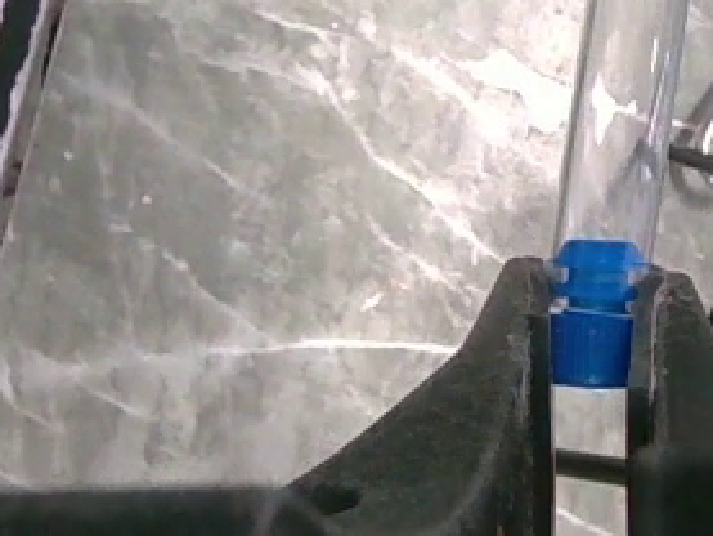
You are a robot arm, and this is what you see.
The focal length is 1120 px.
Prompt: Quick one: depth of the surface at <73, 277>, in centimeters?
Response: Roughly 29.4 cm

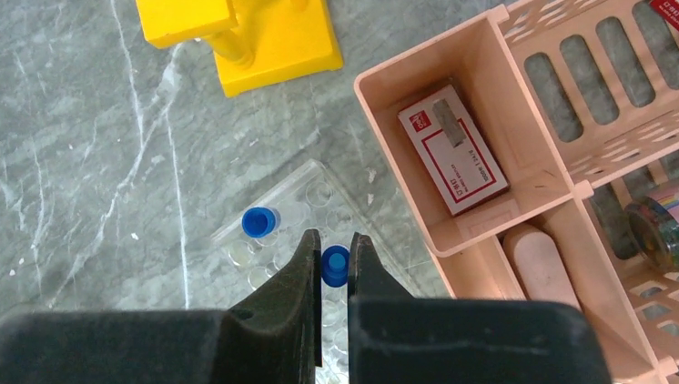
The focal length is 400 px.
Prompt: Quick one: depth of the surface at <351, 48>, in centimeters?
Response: Roughly 25.3 cm

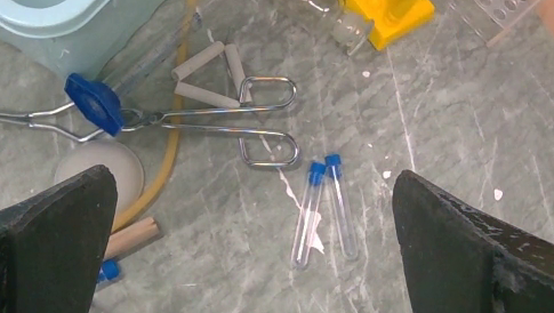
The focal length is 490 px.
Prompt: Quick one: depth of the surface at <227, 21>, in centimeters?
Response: Roughly 43.7 cm

